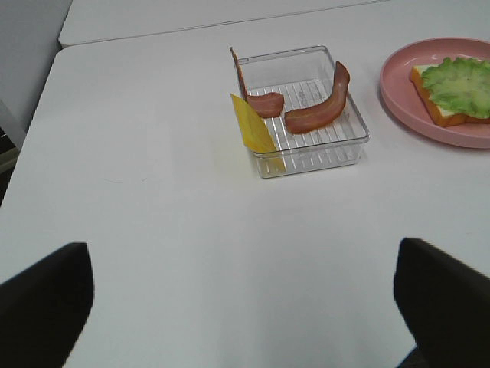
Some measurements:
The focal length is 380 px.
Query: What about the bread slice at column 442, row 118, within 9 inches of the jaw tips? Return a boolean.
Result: False
